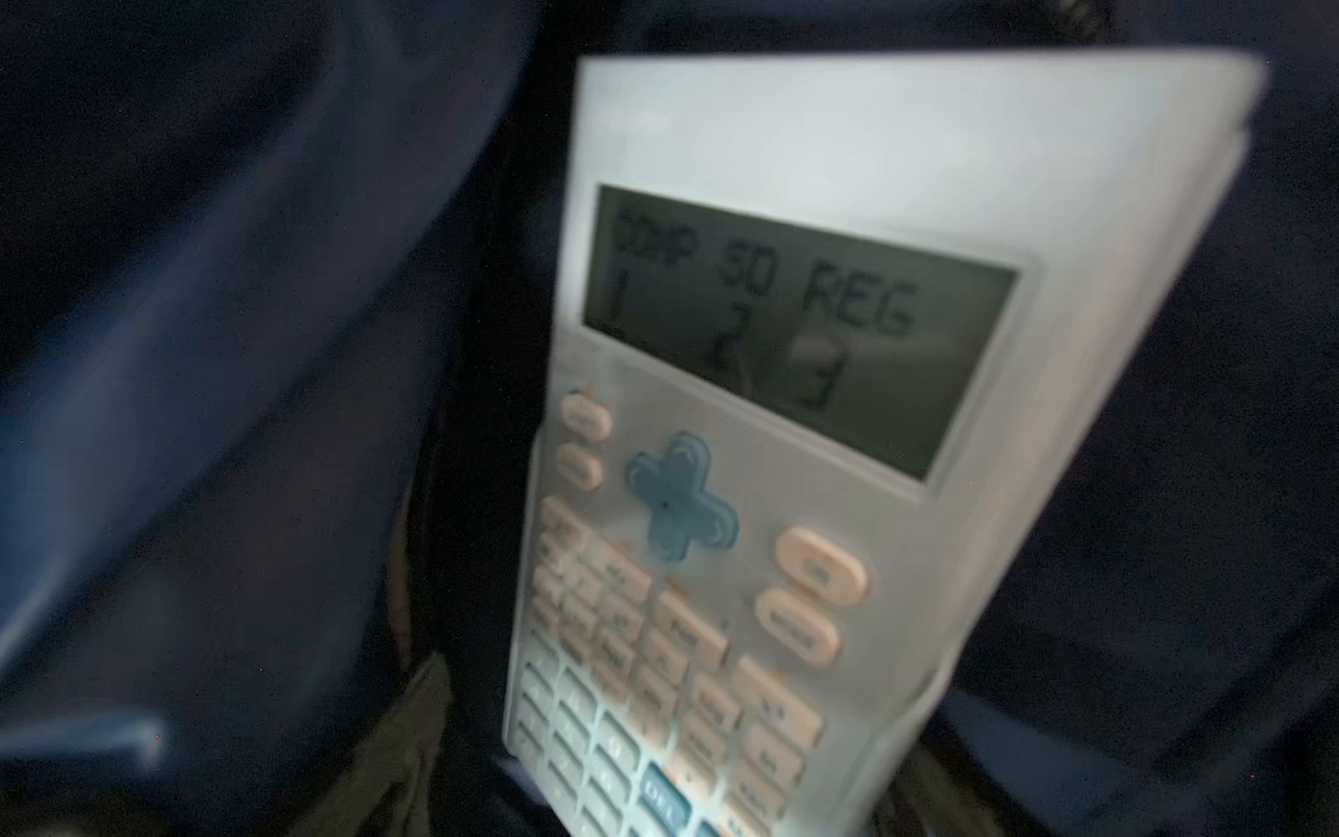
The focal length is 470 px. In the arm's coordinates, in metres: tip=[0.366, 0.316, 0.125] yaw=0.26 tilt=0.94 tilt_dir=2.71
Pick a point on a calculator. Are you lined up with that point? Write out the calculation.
Calculator: pixel (872, 257)
Where the gripper would land if lowered vertically: (631, 676)
Gap right in the picture ≈ 0.050 m
Gap up in the picture ≈ 0.065 m
Picture right, in the arm's axes = (cos(yaw), sin(yaw)) = (cos(0.26), sin(0.26)) = (0.966, 0.257)
Picture up, in the arm's axes = (-sin(yaw), cos(yaw)) = (-0.257, 0.966)
Move = gap right × picture right + gap up × picture up = 0.050 × (0.966, 0.257) + 0.065 × (-0.257, 0.966) = (0.032, 0.076) m
Target = tip + move = (0.366, 0.316) + (0.032, 0.076) = (0.398, 0.392) m
Distance to move = √(0.032² + 0.076²) = 0.082 m
Lined up (within 0.02 m)? 0.082 ≥ 0.02, so no
